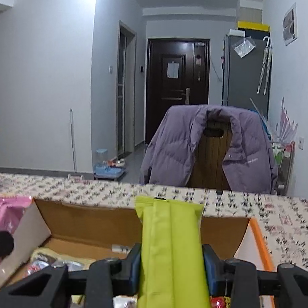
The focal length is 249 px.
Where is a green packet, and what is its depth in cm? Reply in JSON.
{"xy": [172, 260], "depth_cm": 11.1}
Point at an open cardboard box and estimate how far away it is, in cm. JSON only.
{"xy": [92, 220], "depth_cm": 34.4}
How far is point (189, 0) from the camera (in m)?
3.281
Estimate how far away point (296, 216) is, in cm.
47.1
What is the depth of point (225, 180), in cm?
111.3
